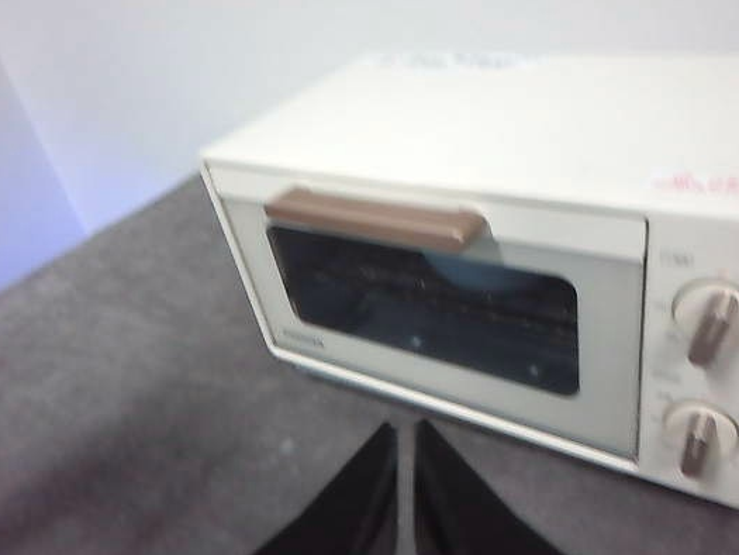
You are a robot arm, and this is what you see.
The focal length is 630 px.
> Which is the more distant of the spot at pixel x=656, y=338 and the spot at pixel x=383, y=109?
The spot at pixel x=383, y=109
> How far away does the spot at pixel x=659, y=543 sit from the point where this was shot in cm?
35.8 centimetres
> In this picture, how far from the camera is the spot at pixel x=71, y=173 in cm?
119.8 centimetres
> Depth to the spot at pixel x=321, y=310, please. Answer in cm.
48.4 centimetres
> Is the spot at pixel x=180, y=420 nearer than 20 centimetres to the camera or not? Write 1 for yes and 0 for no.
0
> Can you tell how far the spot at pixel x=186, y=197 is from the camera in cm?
91.4 centimetres
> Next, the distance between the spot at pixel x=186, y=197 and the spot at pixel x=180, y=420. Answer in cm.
46.4 centimetres
